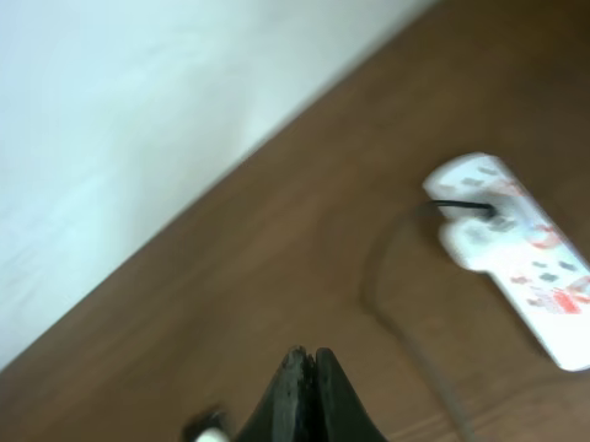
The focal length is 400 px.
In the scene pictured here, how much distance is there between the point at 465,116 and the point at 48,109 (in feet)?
1.397

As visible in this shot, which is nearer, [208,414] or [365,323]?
[365,323]

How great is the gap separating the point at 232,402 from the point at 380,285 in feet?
0.765

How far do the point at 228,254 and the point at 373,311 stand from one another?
0.713 feet

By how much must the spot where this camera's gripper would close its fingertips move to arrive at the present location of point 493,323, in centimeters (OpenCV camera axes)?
(18.2, 6.2, 27.0)

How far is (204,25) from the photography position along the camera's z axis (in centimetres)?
39.4

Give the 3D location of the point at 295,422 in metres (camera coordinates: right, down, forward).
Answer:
(0.000, 0.032, 0.063)

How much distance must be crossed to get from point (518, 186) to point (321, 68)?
0.276 metres

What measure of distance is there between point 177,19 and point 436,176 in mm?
293

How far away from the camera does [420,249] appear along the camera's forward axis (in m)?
0.415

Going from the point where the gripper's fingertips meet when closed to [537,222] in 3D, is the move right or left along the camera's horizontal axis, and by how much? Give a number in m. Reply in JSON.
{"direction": "right", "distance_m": 0.211}

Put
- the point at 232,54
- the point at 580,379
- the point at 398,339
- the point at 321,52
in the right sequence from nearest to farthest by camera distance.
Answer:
the point at 580,379 → the point at 398,339 → the point at 232,54 → the point at 321,52

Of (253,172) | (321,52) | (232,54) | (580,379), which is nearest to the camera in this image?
(580,379)

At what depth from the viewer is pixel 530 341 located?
346 millimetres

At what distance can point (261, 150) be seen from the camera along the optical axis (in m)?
0.560

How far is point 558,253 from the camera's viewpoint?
12.95 inches

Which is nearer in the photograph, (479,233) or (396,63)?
(479,233)

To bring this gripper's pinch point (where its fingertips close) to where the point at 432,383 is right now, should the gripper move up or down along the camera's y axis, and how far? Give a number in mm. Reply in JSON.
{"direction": "down", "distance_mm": 123}

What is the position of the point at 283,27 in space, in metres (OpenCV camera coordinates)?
(-0.012, -0.210, 0.433)

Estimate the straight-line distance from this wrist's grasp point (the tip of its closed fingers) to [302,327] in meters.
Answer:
0.380

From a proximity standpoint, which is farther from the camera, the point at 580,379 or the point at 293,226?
the point at 293,226

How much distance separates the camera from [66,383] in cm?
65.3

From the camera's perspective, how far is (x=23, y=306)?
628 millimetres

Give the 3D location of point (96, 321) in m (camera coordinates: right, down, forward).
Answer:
(-0.317, 0.160, 0.651)

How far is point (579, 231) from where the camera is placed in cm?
34.6

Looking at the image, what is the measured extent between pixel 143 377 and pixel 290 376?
573 mm

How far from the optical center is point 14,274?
22.19 inches
